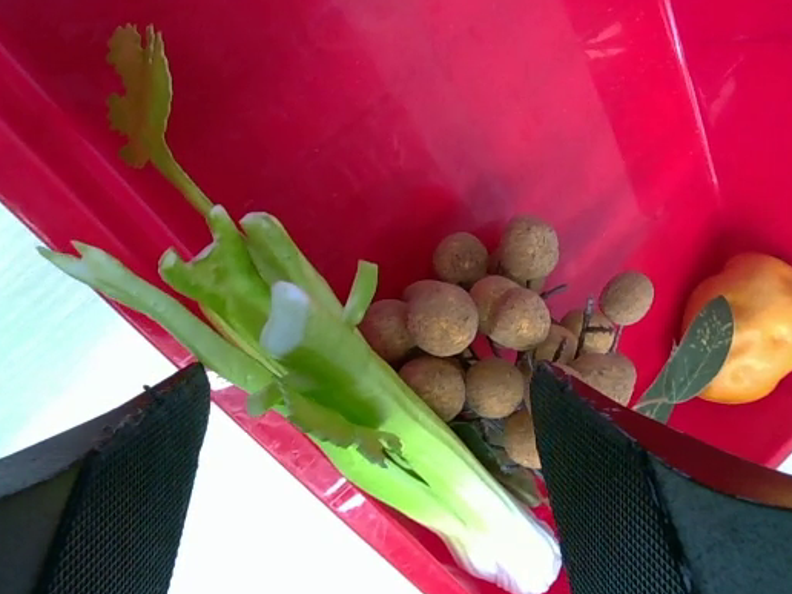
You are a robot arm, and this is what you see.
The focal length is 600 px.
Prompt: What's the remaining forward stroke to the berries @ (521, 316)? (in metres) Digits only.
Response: 0.050

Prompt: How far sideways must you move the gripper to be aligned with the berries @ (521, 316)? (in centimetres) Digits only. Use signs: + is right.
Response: +5.6

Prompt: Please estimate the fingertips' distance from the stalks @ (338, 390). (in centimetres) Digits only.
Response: 1.2

